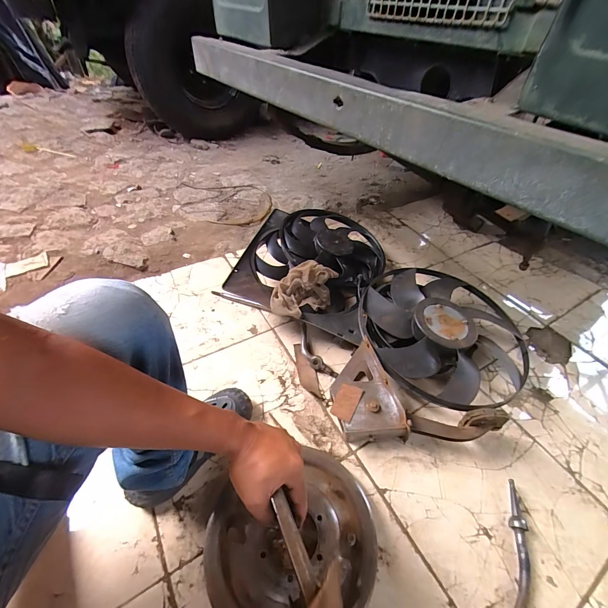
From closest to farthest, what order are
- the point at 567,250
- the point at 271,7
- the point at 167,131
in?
the point at 271,7 < the point at 567,250 < the point at 167,131

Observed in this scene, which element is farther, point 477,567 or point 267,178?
point 267,178

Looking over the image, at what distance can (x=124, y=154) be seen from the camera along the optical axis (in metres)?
1.43

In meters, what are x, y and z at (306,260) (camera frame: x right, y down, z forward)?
(0.007, -0.128, 0.895)

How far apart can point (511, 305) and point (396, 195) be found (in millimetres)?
689

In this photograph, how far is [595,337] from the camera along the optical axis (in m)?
0.91

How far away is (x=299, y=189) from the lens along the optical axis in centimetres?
139.6

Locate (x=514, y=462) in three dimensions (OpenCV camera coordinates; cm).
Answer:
(46.7, 35.2, 66.8)

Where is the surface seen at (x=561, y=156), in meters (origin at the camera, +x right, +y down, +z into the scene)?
(0.344, -0.197, 0.402)

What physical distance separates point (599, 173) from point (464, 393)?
47.5cm

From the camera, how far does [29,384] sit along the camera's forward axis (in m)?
0.24

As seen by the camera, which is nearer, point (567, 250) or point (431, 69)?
point (431, 69)

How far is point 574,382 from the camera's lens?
80.6 cm

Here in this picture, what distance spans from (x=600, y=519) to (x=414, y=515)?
36.9cm

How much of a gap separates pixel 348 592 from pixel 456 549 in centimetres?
22.1

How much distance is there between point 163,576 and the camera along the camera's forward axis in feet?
1.69

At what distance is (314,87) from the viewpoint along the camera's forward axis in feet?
2.18

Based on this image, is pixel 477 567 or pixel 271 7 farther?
pixel 271 7

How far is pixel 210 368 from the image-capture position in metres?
0.79

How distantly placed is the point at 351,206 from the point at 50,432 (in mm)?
1296

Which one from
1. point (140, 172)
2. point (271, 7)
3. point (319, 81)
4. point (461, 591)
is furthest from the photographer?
point (140, 172)

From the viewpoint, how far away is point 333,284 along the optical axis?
925 millimetres

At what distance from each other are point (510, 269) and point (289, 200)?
90.5cm
